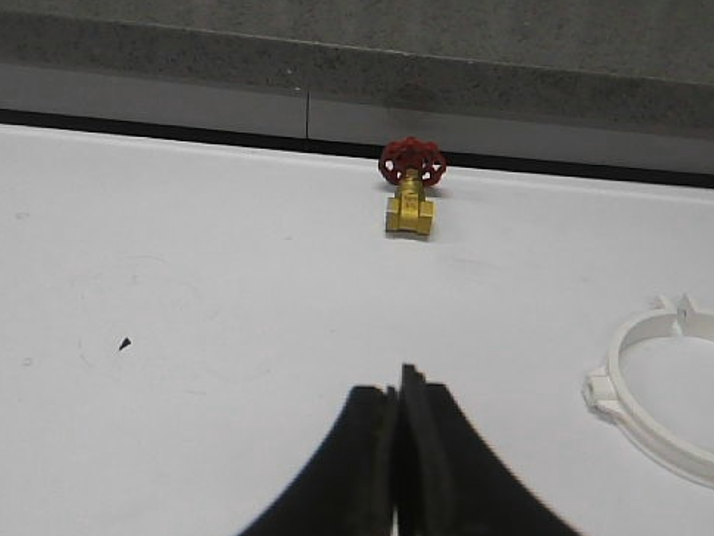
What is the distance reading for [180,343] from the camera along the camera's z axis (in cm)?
43.5

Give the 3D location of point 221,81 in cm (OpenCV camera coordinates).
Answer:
(-10.5, -14.5, 57.1)

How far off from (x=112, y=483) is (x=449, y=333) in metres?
0.211

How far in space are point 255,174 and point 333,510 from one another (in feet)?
1.678

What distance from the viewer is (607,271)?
51.2 centimetres

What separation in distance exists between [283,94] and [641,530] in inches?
15.75

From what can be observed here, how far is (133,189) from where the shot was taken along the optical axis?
0.550 meters

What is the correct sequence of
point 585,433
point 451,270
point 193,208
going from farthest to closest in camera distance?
point 193,208
point 451,270
point 585,433

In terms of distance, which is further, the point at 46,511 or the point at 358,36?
the point at 358,36

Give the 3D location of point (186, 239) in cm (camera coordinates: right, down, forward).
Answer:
(-11.9, -2.0, 51.1)

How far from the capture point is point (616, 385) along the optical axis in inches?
16.05

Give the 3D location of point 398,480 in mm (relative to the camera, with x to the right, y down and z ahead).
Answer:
(7, 35, 118)

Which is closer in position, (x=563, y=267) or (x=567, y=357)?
(x=567, y=357)

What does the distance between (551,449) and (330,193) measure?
0.266 m

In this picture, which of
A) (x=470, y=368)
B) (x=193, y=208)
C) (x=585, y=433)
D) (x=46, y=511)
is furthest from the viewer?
(x=193, y=208)

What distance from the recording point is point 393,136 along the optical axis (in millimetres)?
597

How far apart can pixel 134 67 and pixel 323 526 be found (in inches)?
21.62

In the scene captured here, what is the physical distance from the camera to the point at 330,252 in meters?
0.510

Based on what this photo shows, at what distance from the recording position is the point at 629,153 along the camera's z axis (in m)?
0.590

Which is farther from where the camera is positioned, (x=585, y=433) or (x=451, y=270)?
(x=451, y=270)

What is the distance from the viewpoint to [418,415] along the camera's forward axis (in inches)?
4.39

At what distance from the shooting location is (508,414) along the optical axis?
16.10 inches

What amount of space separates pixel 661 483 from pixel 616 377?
0.204 feet
